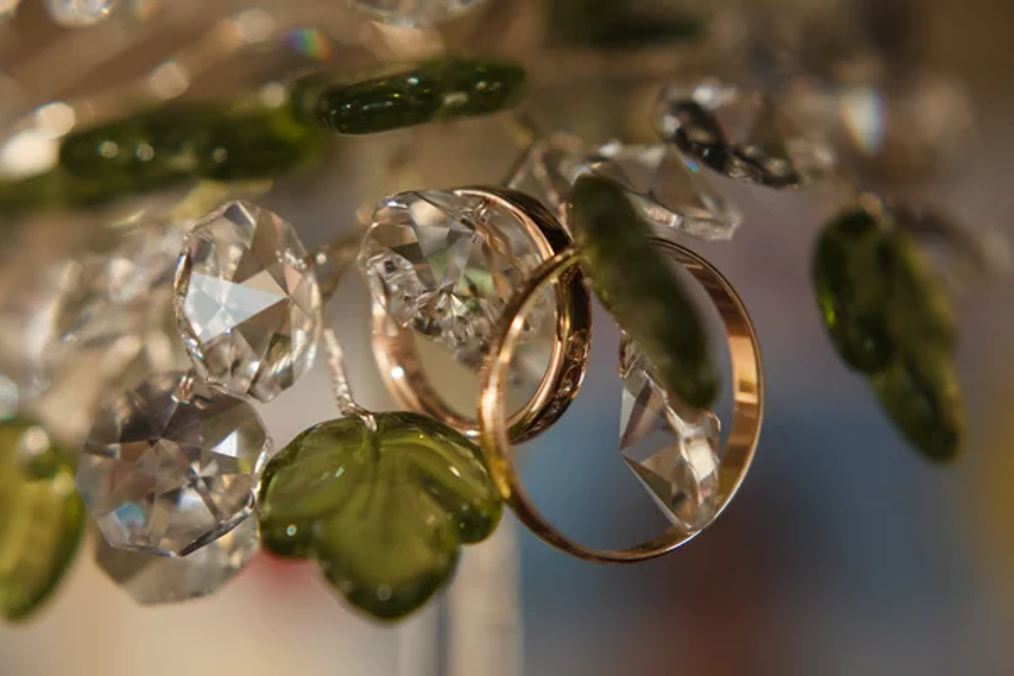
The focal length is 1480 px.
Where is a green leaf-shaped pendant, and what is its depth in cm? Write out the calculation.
Position in the image: (379, 506)
Opposite edges: (261, 504), (501, 509)
Apparent size = √((501 - 261)² + (509 - 504)²) = 240 px
Real size ≈ 1.5 cm
Distance = focal length × real size / apparent size = 1480 × 1.5 / 240 = 9.2 cm
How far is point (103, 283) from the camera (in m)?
0.123
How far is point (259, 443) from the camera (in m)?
0.104
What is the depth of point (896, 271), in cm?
11.5
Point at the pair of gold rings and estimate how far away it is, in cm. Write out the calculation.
Position in the image: (570, 374)
Opposite edges: (374, 327), (759, 418)
Apparent size = √((759 - 374)² + (418 - 327)²) = 396 px
Real size ≈ 2.7 cm
Distance = focal length × real size / apparent size = 1480 × 2.7 / 396 = 10.1 cm
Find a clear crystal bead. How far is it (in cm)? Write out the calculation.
Position in the image: (247, 301)
Opposite edges: (232, 203), (264, 401)
Apparent size = √((264 - 232)² + (401 - 203)²) = 201 px
Real size ≈ 1.4 cm
Distance = focal length × real size / apparent size = 1480 × 1.4 / 201 = 10.3 cm
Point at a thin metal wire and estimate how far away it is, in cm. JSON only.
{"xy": [342, 379], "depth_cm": 11.0}
